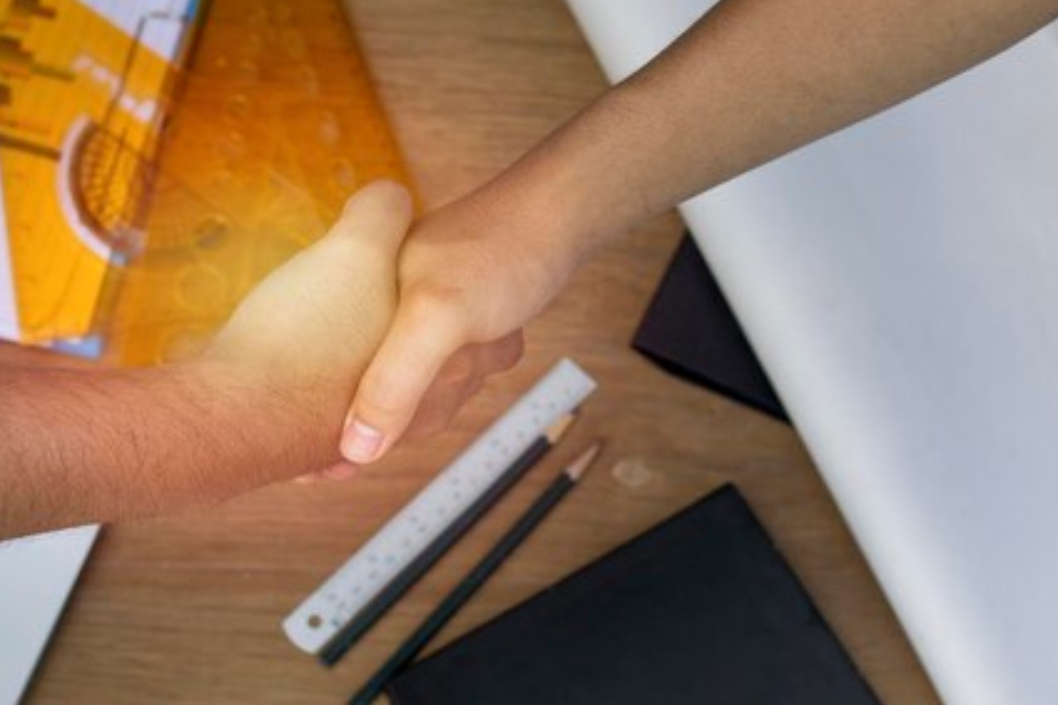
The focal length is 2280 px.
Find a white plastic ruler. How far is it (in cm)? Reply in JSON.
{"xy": [436, 506], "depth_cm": 93.3}
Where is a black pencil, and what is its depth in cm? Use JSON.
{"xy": [474, 579], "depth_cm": 92.5}
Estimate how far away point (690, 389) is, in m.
0.941
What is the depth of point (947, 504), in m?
0.852
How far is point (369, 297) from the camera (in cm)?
90.7
